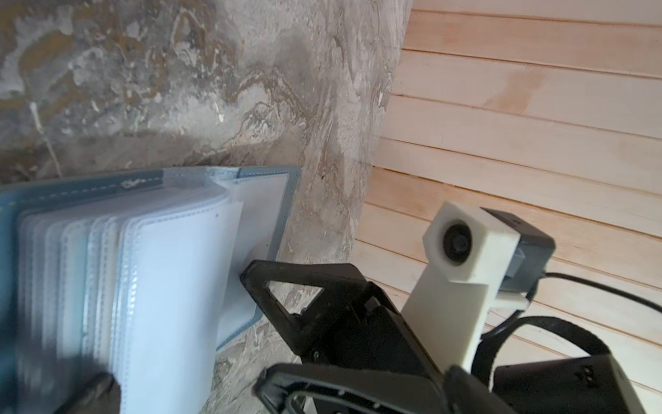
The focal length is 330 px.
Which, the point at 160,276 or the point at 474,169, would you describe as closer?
the point at 160,276

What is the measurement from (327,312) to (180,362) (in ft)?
0.367

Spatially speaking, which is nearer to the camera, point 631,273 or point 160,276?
point 160,276

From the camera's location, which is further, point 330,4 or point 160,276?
point 330,4

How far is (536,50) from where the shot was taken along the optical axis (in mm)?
522

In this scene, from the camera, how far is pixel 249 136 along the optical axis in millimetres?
165

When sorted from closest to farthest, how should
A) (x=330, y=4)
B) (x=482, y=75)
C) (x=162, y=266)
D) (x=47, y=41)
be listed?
1. (x=47, y=41)
2. (x=162, y=266)
3. (x=330, y=4)
4. (x=482, y=75)

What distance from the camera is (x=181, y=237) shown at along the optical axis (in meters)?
0.096

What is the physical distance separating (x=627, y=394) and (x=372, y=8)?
300 mm

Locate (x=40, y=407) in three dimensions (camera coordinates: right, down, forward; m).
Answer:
(-0.080, 0.052, 0.080)

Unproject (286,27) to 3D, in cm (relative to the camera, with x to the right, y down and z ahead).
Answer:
(-2.5, -8.9, 17.1)

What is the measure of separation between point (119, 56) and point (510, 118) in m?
0.574

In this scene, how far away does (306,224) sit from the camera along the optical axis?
297 millimetres

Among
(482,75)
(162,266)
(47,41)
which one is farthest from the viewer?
(482,75)

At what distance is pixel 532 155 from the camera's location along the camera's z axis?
1.817 feet

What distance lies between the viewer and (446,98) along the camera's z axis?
1.857ft

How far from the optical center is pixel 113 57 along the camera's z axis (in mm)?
84

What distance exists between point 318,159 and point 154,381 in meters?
0.201

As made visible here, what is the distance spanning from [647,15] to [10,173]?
0.665 m

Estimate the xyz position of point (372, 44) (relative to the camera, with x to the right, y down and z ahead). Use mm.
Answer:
(38, -152, 338)

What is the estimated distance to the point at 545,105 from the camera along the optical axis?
1.755ft

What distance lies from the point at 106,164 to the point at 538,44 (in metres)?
0.594

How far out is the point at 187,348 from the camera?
0.116 meters
